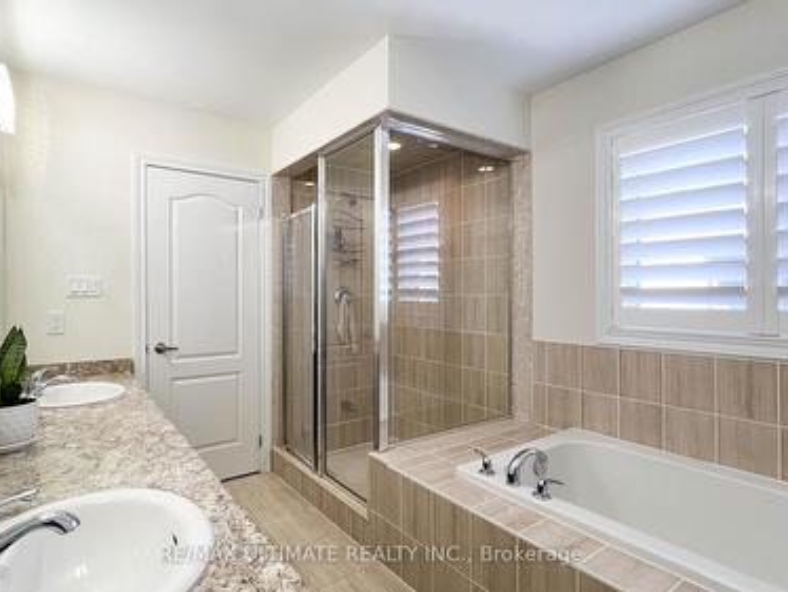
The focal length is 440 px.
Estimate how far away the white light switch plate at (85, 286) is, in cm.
248.4
